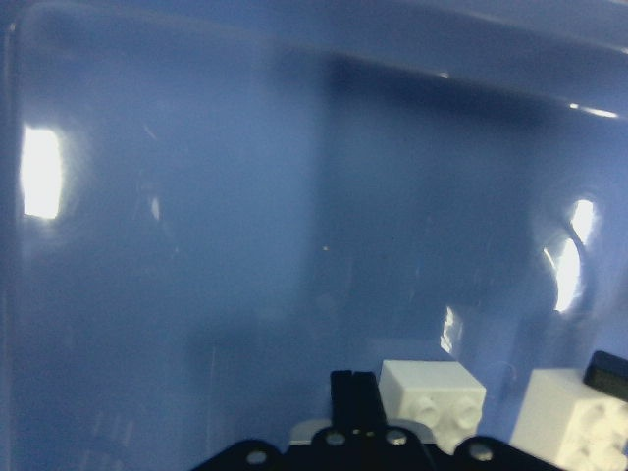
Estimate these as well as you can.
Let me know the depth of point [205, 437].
about 174 mm

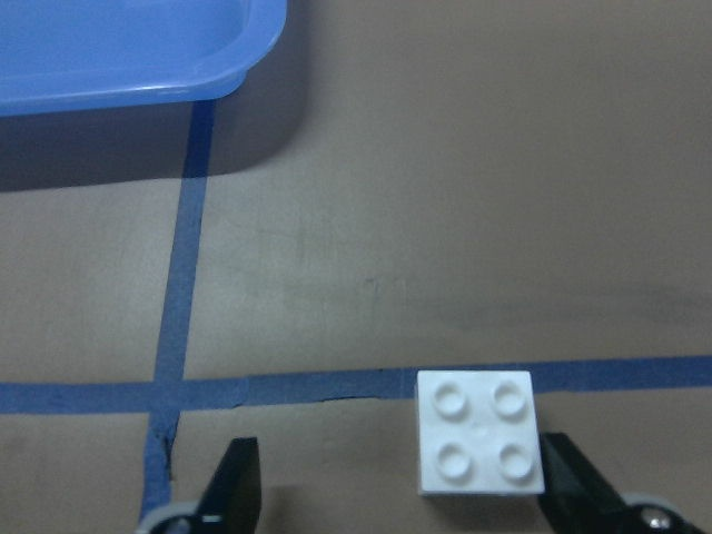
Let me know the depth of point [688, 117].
about 204 mm

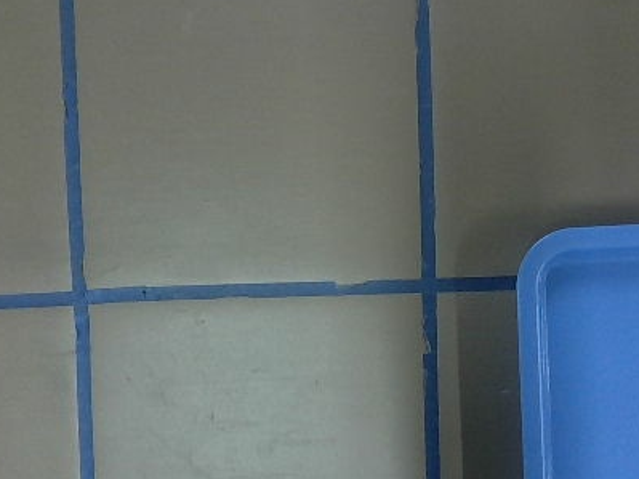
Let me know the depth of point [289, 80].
about 506 mm

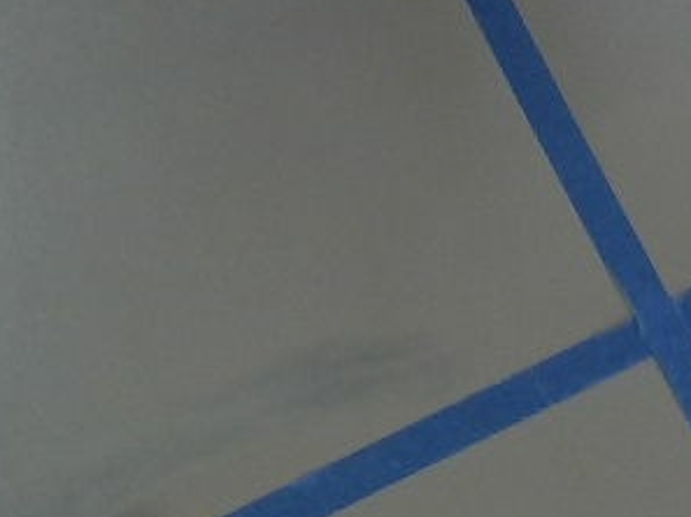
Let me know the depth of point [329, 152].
about 245 mm

